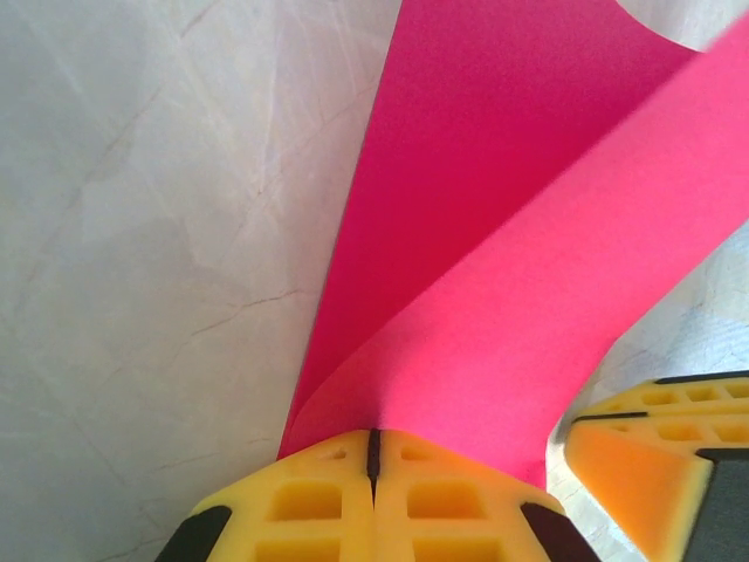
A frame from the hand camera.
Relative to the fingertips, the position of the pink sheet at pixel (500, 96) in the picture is higher.
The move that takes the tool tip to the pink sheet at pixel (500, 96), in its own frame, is 0.8 in to the right, 2.6 in up and 0.6 in forward.
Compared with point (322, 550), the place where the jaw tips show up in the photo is higher.
